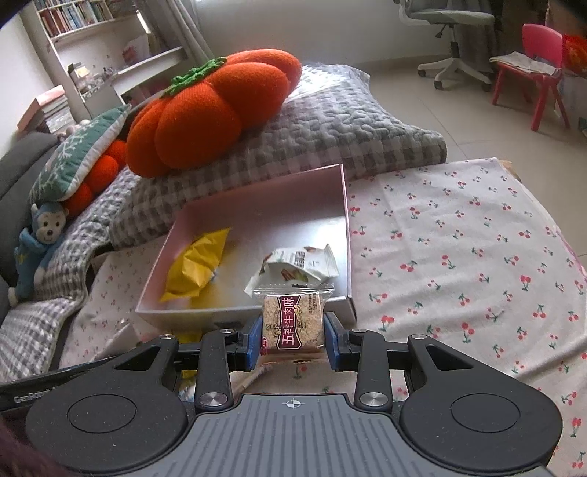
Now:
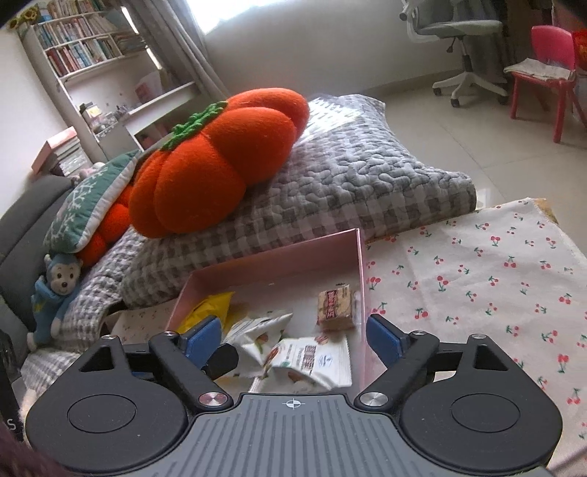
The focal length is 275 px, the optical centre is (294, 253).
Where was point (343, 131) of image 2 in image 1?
[330, 92]
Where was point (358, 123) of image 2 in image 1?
[344, 86]
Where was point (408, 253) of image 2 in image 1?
[384, 189]
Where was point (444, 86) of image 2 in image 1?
[429, 68]
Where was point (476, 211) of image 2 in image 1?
[445, 163]
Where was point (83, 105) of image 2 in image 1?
[71, 65]
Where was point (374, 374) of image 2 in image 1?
[356, 280]
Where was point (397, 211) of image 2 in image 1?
[376, 155]
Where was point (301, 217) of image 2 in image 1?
[290, 156]
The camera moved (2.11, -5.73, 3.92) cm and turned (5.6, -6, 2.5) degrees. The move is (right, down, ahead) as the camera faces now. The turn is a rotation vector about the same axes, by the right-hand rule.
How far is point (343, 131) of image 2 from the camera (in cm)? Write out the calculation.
Same point in image 1: (330, 92)
Lens distortion: too large to triangulate
Depth ≈ 46.2 cm
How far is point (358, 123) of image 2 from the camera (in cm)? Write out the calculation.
Same point in image 1: (344, 86)
Lens distortion: too large to triangulate
Depth ≈ 47.5 cm
